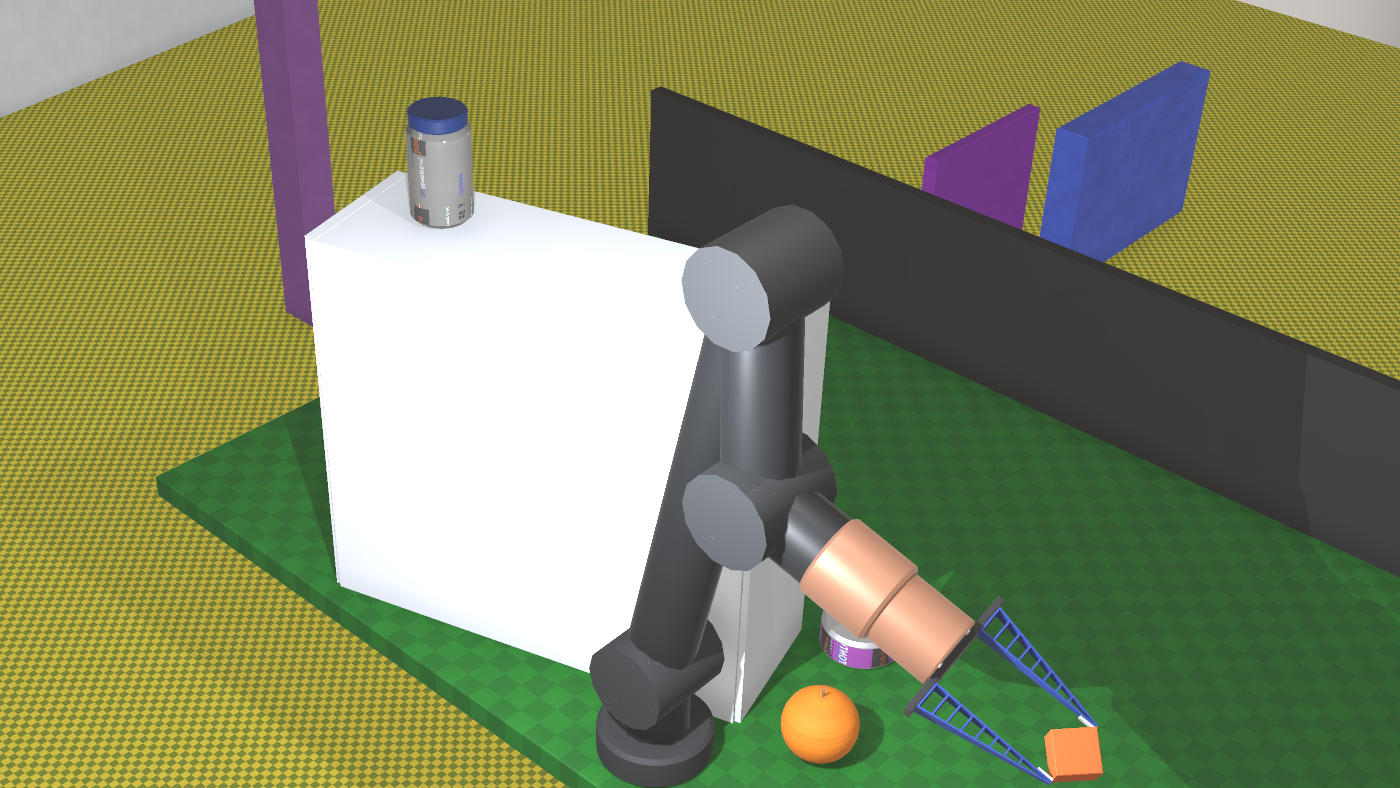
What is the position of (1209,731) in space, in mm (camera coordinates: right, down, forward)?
(501, 332, 1775)

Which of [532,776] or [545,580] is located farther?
[532,776]

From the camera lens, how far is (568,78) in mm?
5268

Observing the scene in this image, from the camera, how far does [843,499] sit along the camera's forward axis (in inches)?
81.73

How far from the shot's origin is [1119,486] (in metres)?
2.117

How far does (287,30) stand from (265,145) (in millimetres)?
1202

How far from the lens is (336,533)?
6.151 ft

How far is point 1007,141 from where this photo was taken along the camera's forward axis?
4184mm

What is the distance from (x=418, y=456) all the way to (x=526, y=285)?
0.791 ft

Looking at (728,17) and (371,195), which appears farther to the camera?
(728,17)

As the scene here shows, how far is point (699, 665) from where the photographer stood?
5.418ft

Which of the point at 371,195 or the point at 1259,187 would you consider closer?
the point at 371,195

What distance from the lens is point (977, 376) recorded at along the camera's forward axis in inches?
90.21

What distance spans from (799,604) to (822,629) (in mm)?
34

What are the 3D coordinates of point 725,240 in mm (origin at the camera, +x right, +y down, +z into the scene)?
(19, -114, 1341)

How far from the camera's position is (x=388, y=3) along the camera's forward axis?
18.741 ft

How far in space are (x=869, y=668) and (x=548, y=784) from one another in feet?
3.940
